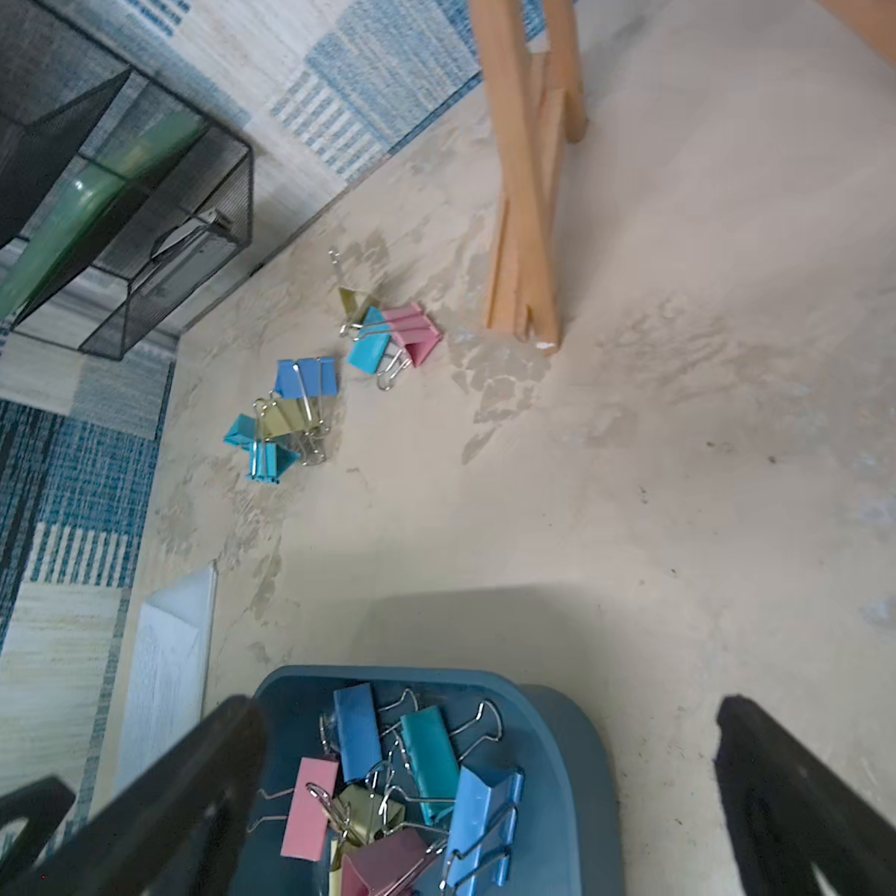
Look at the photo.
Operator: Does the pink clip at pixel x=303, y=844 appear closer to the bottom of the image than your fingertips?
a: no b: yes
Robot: b
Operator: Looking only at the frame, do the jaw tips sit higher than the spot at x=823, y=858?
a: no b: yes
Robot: b
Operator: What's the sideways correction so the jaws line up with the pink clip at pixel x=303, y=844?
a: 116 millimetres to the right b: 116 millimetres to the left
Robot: b
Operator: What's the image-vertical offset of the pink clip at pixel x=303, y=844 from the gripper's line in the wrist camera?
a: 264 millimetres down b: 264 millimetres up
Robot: a
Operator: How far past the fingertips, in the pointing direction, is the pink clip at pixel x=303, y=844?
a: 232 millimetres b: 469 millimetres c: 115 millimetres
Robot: c
